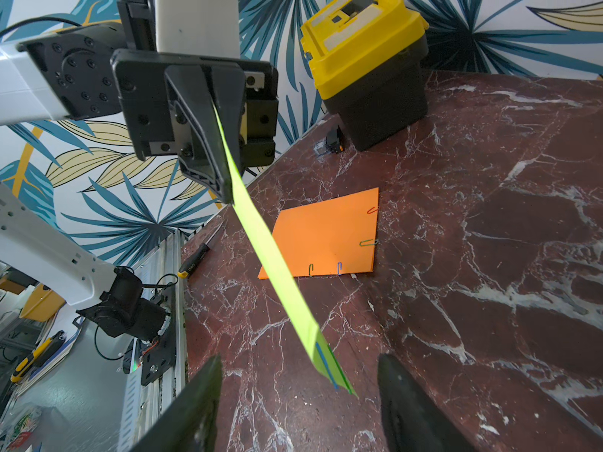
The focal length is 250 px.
[request] Give the depth of the point at x=153, y=196 relative to the camera.
A) 693 mm B) 1241 mm
[reply] A
[request] From the camera, how far is the point at x=520, y=220?
A) 407 mm B) 290 mm
[reply] B
[request] what depth is the point at x=262, y=377 at
A) 220 mm B) 346 mm C) 89 mm D) 140 mm
[reply] B
[request] Estimate the camera's range to the point at x=294, y=403.
A) 507 mm B) 305 mm
[reply] B
[request] What's the distance from my viewpoint to the point at x=294, y=178?
A) 130 mm B) 215 mm C) 355 mm D) 586 mm
[reply] D
[request] What distance is the point at x=589, y=220 from the camera at?
A) 258 mm B) 500 mm
[reply] A
[request] the depth at the point at x=230, y=55?
A) 176 mm B) 109 mm
[reply] A
[request] how far apart the point at x=294, y=403 and the point at x=153, y=196
A) 1221 mm B) 870 mm C) 619 mm
[reply] C
